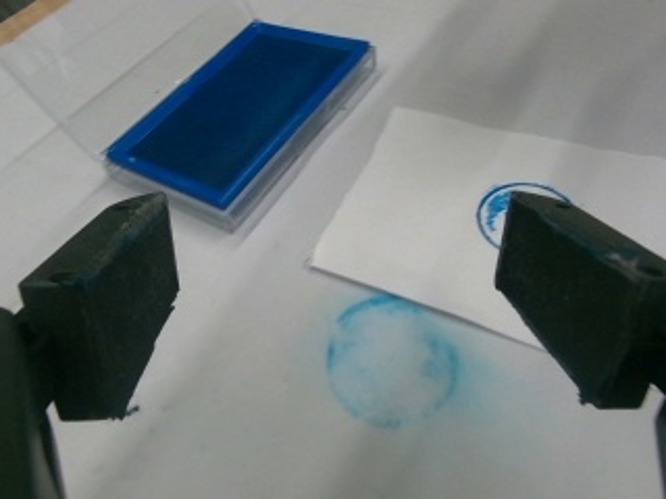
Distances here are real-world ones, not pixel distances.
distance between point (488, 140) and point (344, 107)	0.079 meters
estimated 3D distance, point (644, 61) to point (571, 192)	0.105 meters
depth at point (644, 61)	0.239 meters
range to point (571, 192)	0.195 meters
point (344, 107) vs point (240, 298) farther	Point (344, 107)
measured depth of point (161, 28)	0.335 meters
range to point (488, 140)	0.219 meters
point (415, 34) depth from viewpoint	0.282 meters
